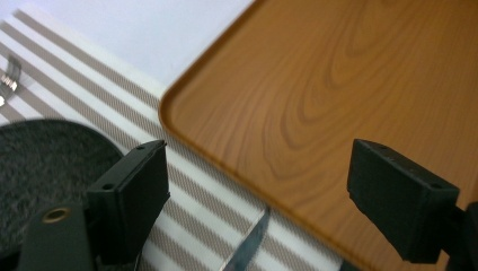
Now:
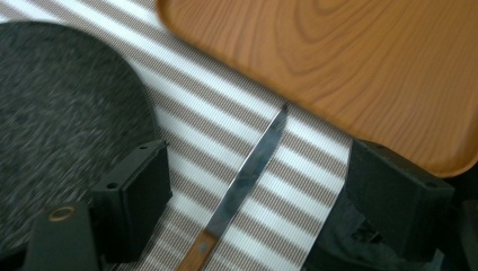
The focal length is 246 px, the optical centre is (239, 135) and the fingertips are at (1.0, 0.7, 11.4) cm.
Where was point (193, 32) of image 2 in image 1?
[189, 132]
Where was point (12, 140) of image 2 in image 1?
[10, 224]
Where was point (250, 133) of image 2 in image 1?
[233, 234]
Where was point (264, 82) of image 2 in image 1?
[249, 185]
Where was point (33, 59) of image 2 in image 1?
[46, 151]
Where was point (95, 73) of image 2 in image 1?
[96, 167]
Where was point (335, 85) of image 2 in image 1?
[316, 192]
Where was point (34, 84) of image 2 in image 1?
[42, 173]
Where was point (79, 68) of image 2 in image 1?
[84, 161]
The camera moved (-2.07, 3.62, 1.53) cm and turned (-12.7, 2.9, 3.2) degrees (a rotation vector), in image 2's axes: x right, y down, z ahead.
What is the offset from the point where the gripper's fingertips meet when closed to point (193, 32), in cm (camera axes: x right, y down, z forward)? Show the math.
Match in image 1: (189, 132)
Lens distortion: small
Without the rotation = (189, 132) rotated by (12.7, -2.9, -3.2) degrees = (173, 79)
Parallax in y = 79 - 32 = 47 px
Pixels from centre = 79 - 135 = -56 px
Depth = (focal length · move down - pixels from centre · move ahead) / parallax = (246 · 3.62 - (-56) · 1.53) / 47 = (890.52 - (-85.68)) / 47 = 976.2 / 47 = 20.8 cm
Right of the camera = (x - centre x) · depth / focal length = (193 - 239) · 20.8 / 246 = -3.9 cm
Down from the camera = (y - centre y) · depth / focal length = (32 - 135) · 20.8 / 246 = -8.7 cm
From the fingertips = (right, down, depth) - fingertips = (-3.9, -8.7, 20.8) - (1.0, 0.7, 11.4) = (-4.9, -9.4, 9.4) cm
Would closing now pinch that exact spot? no
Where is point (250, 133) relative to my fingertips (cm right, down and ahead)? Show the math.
Match in image 1: (233, 234)
Lens distortion: small
Without the rotation = (233, 234) rotated by (12.7, -2.9, -3.2) degrees = (225, 176)
Parallax in y = 176 - 133 = 43 px
Pixels from centre = 176 - 135 = 41 px
Depth = (focal length · move down - pixels from centre · move ahead) / parallax = (246 · 3.62 - 41 · 1.53) / 43 = (890.52 - 62.73) / 43 = 827.79 / 43 = 19.3 cm
Right of the camera = (x - centre x) · depth / focal length = (250 - 239) · 19.3 / 246 = 0.9 cm
Down from the camera = (y - centre y) · depth / focal length = (133 - 135) · 19.3 / 246 = -0.2 cm
From the fingertips = (right, down, depth) - fingertips = (0.9, -0.2, 19.3) - (1.0, 0.7, 11.4) = (-0.1, -0.9, 7.9) cm
Would closing now pinch that exact spot? no
